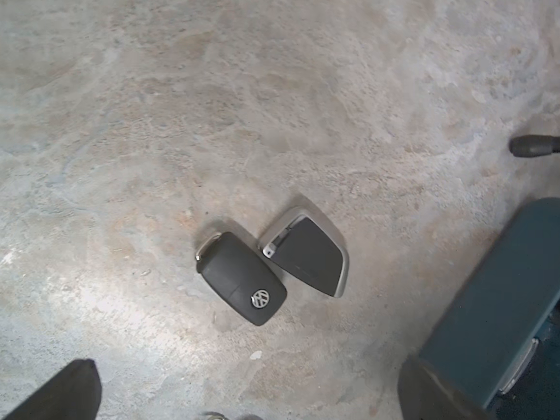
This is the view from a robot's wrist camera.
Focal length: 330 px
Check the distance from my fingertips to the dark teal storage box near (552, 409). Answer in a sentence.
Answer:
The separation between the fingertips and the dark teal storage box measures 0.390 metres.
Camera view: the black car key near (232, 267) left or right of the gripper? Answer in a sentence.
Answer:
To line up with the black car key near (232, 267), the gripper must shift left.
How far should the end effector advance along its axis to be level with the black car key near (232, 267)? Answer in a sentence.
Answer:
The forward distance from the fingertips along the tool axis to the black car key near (232, 267) is 0.095 metres.
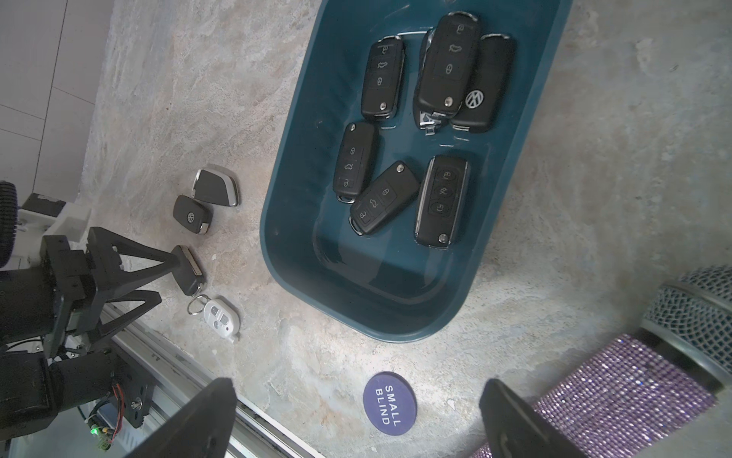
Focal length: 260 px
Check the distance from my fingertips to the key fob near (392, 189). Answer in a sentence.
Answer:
The separation between the fingertips and the key fob near (392, 189) measures 0.157 metres.
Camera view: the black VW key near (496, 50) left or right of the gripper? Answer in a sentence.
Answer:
To line up with the black VW key near (496, 50), the gripper must shift right.
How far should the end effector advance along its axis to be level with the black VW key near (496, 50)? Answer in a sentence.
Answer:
The forward distance from the fingertips along the tool axis to the black VW key near (496, 50) is 0.169 metres.
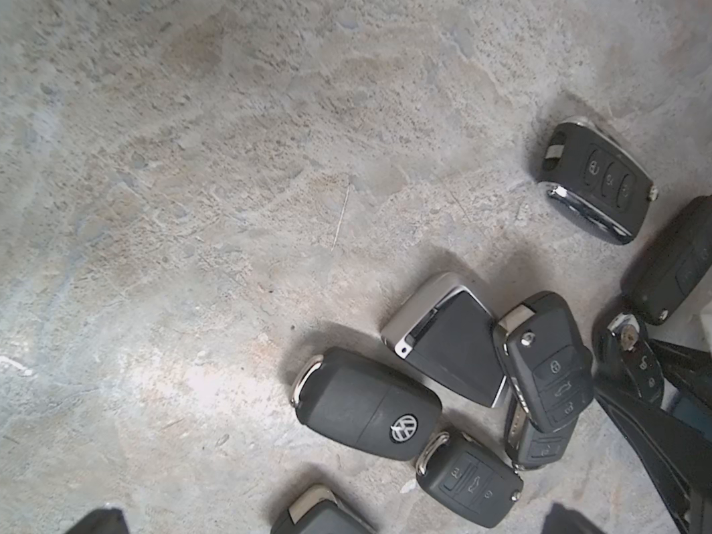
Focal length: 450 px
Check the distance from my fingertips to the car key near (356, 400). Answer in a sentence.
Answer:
The separation between the fingertips and the car key near (356, 400) measures 0.079 metres.
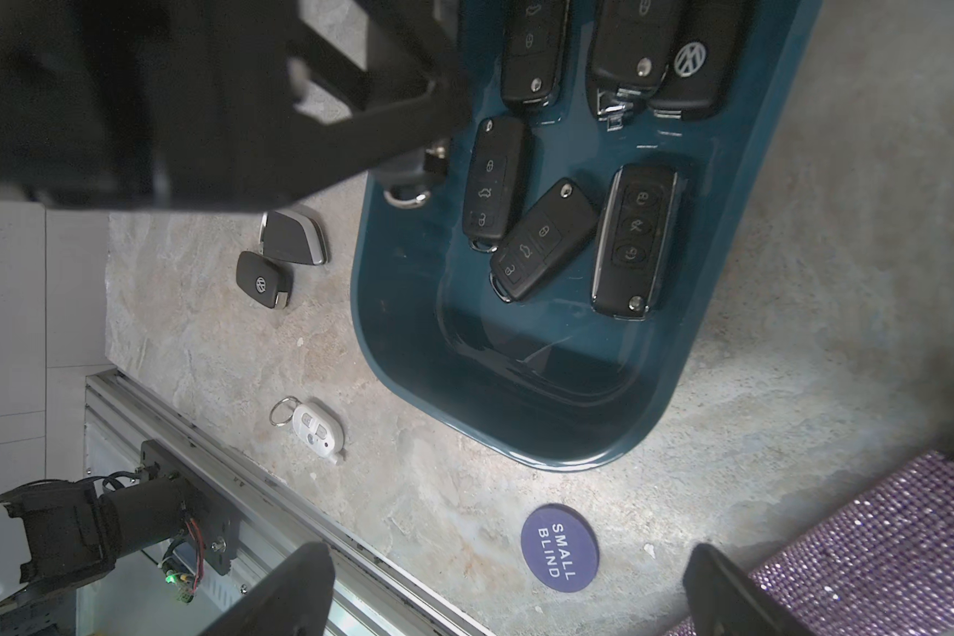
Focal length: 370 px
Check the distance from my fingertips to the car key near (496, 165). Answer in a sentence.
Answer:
The separation between the fingertips and the car key near (496, 165) measures 0.187 metres.
